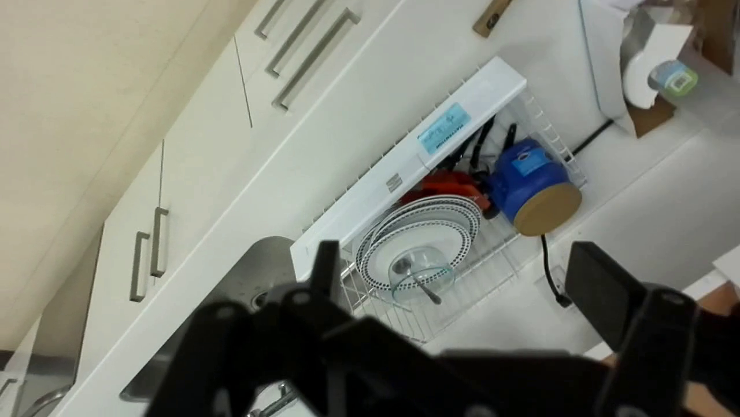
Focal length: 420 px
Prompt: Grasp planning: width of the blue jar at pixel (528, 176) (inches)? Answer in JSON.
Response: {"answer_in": 8.0}

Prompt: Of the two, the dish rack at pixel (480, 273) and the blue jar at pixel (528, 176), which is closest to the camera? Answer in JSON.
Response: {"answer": "blue jar"}

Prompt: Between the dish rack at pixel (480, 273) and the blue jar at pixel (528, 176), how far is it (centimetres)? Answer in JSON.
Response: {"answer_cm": 33.3}

